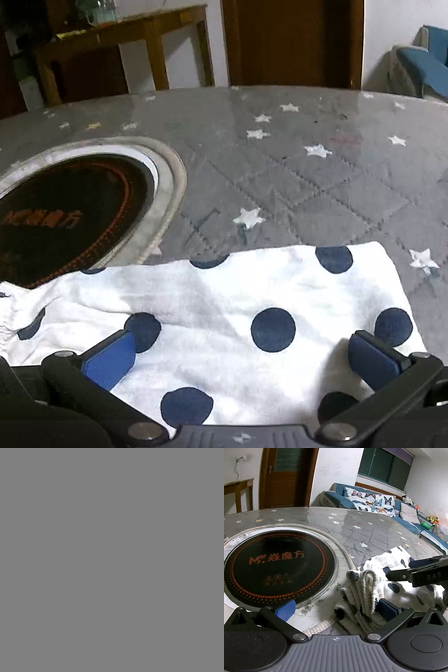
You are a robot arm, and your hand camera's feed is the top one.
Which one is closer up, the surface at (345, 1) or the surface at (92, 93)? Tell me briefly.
The surface at (345, 1) is in front.

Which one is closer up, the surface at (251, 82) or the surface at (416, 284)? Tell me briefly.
The surface at (416, 284) is in front.

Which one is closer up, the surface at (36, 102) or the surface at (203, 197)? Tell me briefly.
The surface at (203, 197) is in front.

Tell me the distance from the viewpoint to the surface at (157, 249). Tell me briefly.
Approximately 22 centimetres.

